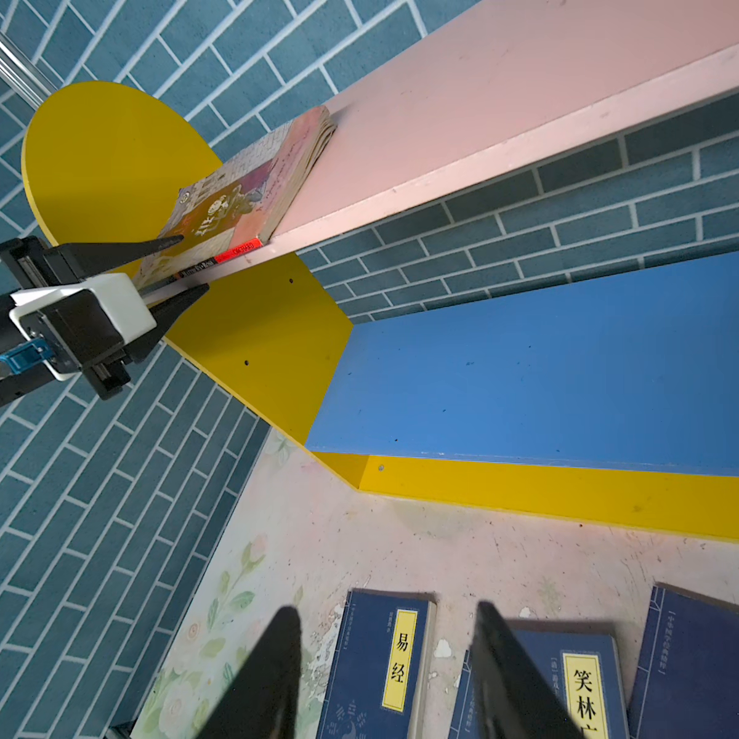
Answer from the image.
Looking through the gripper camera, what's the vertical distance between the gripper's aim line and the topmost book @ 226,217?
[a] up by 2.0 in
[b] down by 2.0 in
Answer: a
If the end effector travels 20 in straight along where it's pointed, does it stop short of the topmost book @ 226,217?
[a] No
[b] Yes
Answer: a
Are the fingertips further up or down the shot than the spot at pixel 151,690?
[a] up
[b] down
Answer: a
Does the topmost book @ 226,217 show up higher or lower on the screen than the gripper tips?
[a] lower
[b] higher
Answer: b
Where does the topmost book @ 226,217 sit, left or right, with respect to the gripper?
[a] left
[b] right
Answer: a
